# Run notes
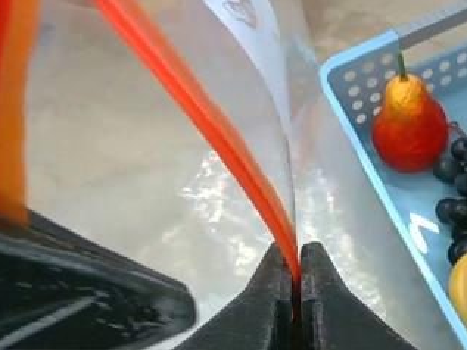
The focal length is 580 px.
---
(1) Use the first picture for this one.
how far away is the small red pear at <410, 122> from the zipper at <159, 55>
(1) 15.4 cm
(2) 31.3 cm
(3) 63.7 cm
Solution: 2
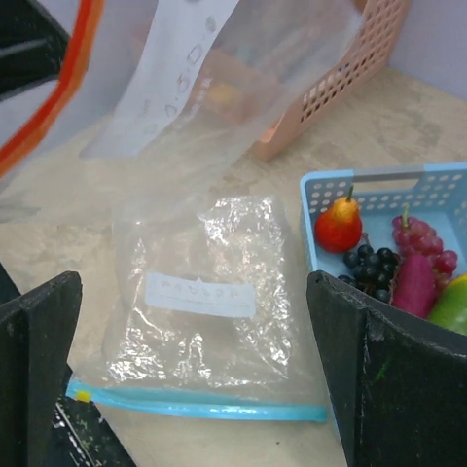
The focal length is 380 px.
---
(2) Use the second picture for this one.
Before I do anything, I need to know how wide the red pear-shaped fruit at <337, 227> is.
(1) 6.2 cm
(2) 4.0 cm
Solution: 1
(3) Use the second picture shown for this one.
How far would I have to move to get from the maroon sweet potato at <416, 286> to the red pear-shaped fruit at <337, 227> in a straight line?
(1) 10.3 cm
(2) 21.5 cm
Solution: 1
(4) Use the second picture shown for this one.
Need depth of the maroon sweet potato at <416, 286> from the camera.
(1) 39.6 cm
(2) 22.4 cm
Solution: 1
